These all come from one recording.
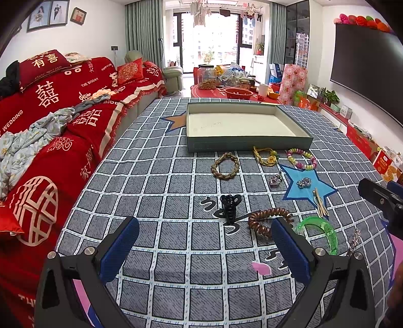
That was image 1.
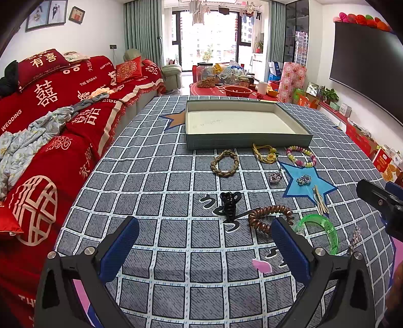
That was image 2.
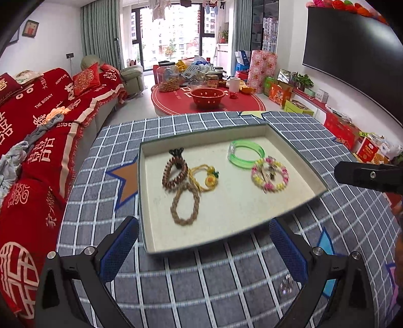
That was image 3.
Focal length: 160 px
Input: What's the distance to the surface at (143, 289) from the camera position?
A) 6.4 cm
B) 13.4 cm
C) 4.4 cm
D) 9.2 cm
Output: B)
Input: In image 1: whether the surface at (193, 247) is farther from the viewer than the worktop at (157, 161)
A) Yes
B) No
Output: B)
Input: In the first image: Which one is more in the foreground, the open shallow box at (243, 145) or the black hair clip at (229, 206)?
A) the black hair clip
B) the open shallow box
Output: A)
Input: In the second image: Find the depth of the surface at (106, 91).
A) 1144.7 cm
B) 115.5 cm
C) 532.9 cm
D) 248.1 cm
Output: B)
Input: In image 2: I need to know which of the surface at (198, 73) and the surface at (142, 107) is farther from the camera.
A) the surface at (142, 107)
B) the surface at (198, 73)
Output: A)
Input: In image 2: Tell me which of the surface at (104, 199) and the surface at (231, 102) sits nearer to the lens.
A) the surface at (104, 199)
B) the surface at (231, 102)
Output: A)
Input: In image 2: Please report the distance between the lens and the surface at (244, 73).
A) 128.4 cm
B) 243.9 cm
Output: A)
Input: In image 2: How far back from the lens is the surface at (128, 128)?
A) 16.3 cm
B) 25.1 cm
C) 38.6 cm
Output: C)
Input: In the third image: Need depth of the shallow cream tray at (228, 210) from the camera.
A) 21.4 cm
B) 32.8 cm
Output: A)
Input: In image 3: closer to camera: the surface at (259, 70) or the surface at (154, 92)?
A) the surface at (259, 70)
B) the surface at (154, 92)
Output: B)
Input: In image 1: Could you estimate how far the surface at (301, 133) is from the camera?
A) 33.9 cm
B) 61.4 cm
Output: A)
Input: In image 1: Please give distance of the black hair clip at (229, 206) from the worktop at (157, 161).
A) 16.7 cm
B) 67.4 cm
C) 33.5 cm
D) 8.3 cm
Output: A)
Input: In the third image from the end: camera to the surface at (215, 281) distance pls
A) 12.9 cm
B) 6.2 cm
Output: A)
